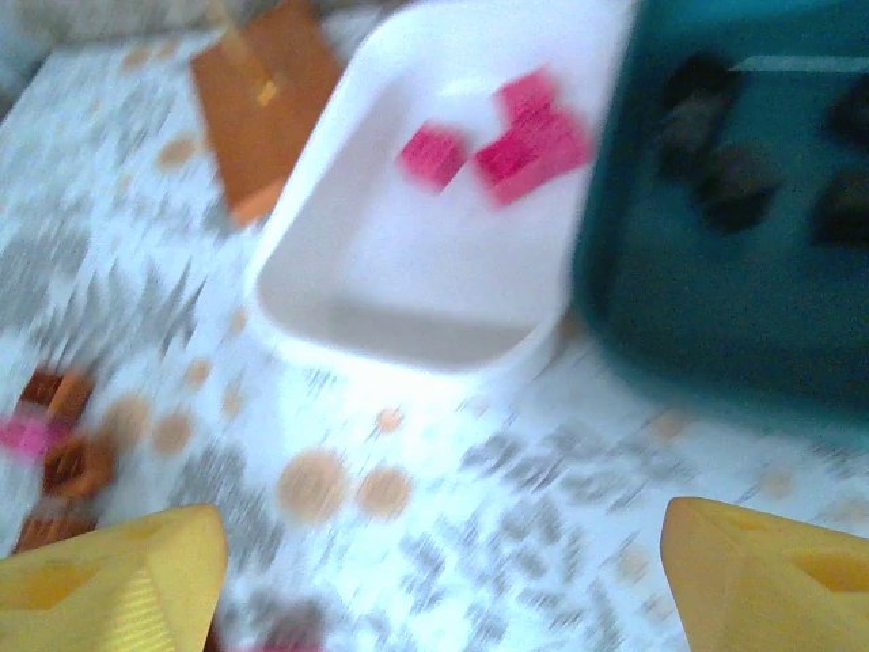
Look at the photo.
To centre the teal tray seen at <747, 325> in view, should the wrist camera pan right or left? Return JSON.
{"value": "right"}
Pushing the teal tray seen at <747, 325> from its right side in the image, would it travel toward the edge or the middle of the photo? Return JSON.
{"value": "the middle"}
